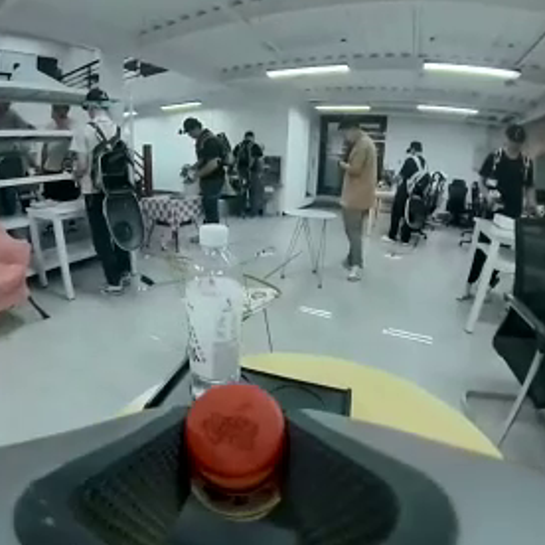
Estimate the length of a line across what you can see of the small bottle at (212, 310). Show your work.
Real span ≈ 5.9 cm
Edge pixels: (186, 310), (241, 310)
Span in the image = 241 − 186 = 55 px
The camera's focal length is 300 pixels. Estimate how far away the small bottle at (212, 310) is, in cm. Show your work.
Distance from the camera = focal length × real span / span in the image = 300 × 5.9 / 55 = 32.2 cm
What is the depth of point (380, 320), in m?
2.123
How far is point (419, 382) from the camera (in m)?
1.464
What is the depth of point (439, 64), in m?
2.793
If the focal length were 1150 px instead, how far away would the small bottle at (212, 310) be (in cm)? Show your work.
Distance from the camera = focal length × real span / span in the image = 1150 × 5.9 / 55 = 123.4 cm
